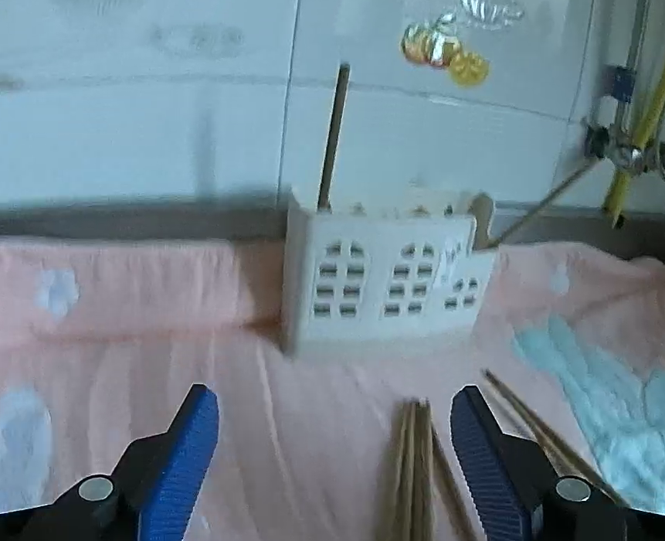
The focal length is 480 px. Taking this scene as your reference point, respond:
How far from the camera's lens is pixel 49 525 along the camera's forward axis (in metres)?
0.060

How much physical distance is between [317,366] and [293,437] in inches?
3.32

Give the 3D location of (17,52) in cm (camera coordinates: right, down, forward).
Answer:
(-26.1, -18.1, 30.1)

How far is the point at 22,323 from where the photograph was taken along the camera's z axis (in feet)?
1.206

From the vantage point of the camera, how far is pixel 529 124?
47.8 centimetres

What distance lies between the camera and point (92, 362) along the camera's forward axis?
366 mm

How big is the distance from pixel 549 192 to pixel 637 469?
340 mm

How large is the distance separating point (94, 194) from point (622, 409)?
543 millimetres

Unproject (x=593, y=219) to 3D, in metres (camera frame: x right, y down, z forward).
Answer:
(0.337, -0.067, 0.548)

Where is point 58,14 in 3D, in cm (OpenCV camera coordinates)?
(-22.2, -20.8, 29.8)

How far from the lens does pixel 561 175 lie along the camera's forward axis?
528mm

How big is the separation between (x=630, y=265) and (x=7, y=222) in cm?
73.2

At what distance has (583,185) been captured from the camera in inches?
21.53

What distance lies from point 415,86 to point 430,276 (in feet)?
0.591

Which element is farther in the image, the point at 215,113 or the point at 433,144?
the point at 433,144

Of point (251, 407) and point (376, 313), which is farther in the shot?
point (376, 313)

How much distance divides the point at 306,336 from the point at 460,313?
0.150 m

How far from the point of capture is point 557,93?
46.9 cm

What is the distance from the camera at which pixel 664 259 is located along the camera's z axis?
0.633 m

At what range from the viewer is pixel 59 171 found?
0.365m
